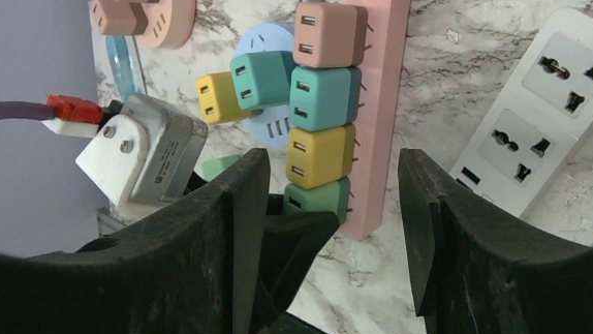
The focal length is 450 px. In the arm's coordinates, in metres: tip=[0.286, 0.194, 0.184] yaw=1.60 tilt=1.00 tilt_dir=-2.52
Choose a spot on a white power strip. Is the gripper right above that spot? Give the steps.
White power strip: at (585, 57)
Where the gripper would land: (502, 114)
Error right in the image: about 0.042 m
Error up in the image: about 0.033 m
Image right, in the arm's axes = (cos(yaw), sin(yaw)) = (cos(1.60), sin(1.60)) = (-0.029, 1.000)
Image up, in the arm's axes = (-sin(yaw), cos(yaw)) = (-1.000, -0.029)
Move = error right * image right + error up * image up = 0.042 * (-0.029, 1.000) + 0.033 * (-1.000, -0.029) = (-0.034, 0.041) m
Target = tip + move = (0.286, 0.194) + (-0.034, 0.041) = (0.252, 0.235) m
Length of the move = sqrt((-0.034)^2 + 0.041^2) = 0.053 m
Lined up (within 0.02 m)? 0.053 >= 0.02, so no
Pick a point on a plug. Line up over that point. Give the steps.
Plug: at (329, 24)
Where the gripper would land: (502, 114)
Error right in the image: about -0.097 m
Error up in the image: about 0.054 m
Image right, in the arm's axes = (cos(yaw), sin(yaw)) = (cos(1.60), sin(1.60)) = (-0.029, 1.000)
Image up, in the arm's axes = (-sin(yaw), cos(yaw)) = (-1.000, -0.029)
Move = error right * image right + error up * image up = -0.097 * (-0.029, 1.000) + 0.054 * (-1.000, -0.029) = (-0.051, -0.099) m
Target = tip + move = (0.286, 0.194) + (-0.051, -0.099) = (0.235, 0.095) m
Length of the move = sqrt((-0.051)^2 + (-0.099)^2) = 0.111 m
Lined up already (within 0.02 m)? 0.111 >= 0.02, so no
